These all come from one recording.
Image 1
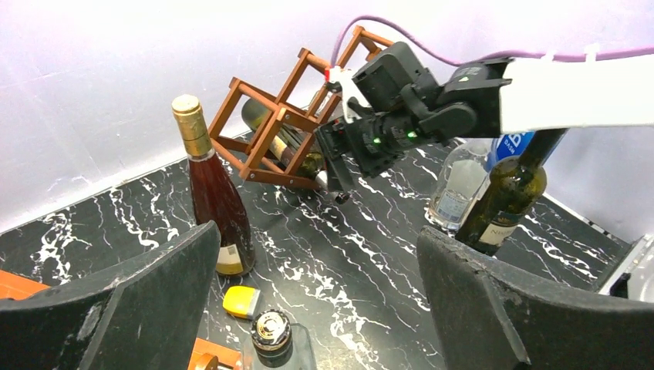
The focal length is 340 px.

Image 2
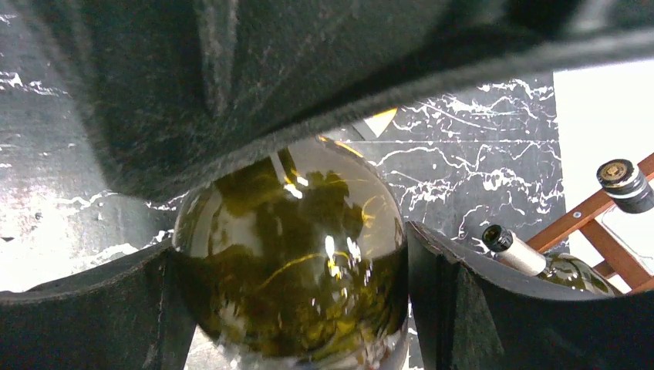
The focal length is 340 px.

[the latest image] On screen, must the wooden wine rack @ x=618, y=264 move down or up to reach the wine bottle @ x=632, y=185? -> Up
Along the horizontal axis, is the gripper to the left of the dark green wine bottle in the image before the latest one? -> Yes
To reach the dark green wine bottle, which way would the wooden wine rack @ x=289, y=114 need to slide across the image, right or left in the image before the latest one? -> Right
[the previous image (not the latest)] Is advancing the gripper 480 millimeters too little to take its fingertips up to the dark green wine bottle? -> No
